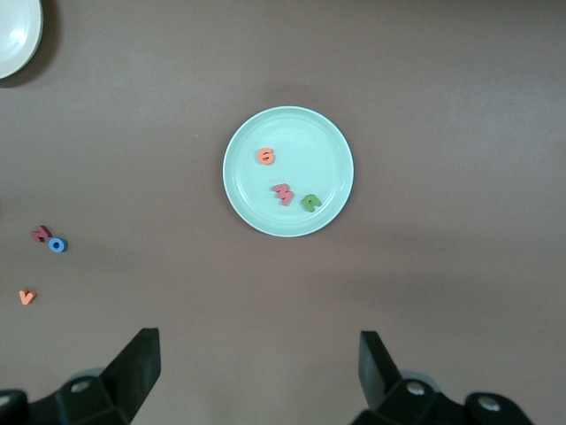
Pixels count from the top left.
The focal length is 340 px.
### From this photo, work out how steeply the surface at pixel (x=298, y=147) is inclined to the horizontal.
3°

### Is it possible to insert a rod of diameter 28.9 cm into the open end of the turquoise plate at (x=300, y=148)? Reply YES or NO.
NO

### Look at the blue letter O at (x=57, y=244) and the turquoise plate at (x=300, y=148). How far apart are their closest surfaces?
28.7 cm

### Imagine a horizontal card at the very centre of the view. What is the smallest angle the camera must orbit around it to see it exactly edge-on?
79°

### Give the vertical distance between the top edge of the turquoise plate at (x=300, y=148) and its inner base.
1.8 cm

